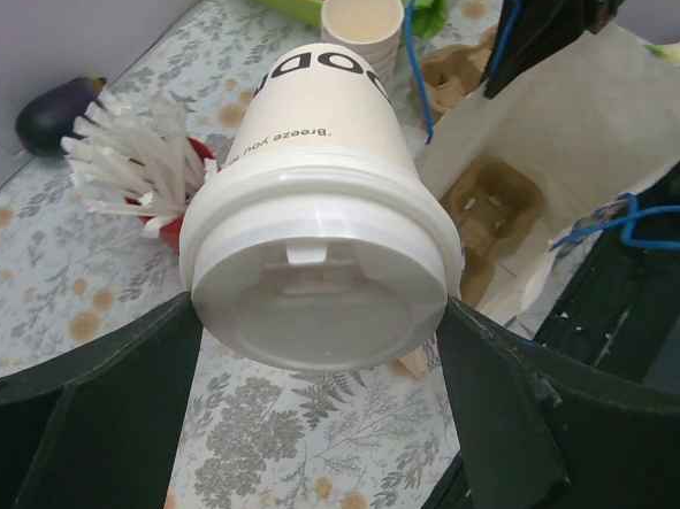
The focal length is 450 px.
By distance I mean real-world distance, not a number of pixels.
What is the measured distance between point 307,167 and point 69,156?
391 mm

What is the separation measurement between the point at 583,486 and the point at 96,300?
0.627m

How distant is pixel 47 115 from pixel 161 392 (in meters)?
0.633

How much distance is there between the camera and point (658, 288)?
0.595 meters

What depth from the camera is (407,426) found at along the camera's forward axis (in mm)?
540

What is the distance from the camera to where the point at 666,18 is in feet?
2.339

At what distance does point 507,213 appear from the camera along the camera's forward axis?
591 mm

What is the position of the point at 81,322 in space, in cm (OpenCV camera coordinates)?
(-33.8, 8.9, 57.3)

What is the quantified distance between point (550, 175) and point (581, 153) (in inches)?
2.62

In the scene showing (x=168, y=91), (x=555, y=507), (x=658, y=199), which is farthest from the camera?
(x=168, y=91)

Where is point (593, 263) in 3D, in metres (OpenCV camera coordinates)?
(0.334, 0.012, 0.604)

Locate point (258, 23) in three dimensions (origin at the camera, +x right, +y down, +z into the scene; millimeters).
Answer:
(-133, -375, 720)

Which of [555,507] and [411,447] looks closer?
[555,507]

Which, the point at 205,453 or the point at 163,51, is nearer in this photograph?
the point at 205,453

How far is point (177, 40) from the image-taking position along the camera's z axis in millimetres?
709

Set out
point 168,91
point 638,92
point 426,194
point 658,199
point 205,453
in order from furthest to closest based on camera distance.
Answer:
point 168,91 > point 658,199 > point 205,453 > point 638,92 > point 426,194

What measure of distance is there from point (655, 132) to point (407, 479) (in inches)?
17.10

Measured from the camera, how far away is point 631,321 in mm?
582

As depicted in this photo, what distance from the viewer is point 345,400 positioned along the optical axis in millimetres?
549

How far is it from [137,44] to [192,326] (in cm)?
71.8

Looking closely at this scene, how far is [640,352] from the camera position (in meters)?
0.570

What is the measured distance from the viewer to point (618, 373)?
0.561 meters

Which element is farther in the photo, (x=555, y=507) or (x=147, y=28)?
(x=147, y=28)
